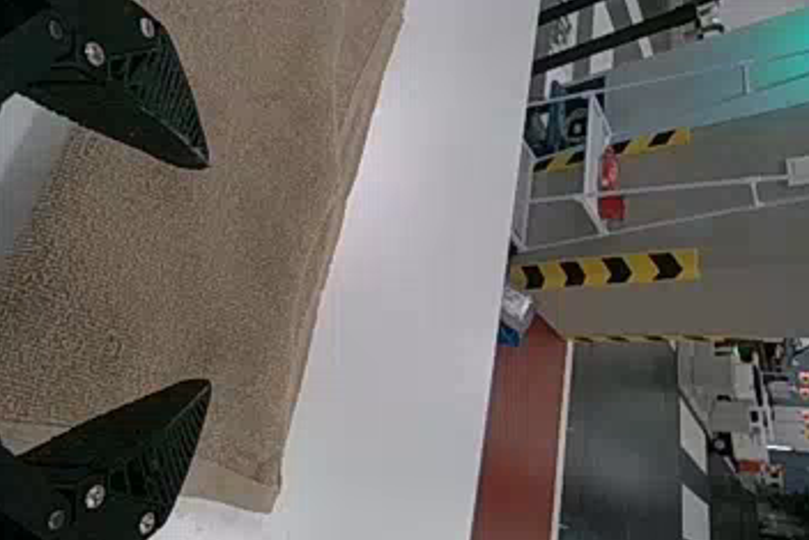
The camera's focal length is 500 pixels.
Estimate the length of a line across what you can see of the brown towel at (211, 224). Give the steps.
Physical span ≈ 15.6 cm
Edge pixels: (52, 183), (330, 255)
Span in pixels = √((330 - 52)² + (255 - 183)²) = 287 px
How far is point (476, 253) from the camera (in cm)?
51.0
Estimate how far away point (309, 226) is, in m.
0.297
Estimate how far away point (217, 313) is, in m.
0.250
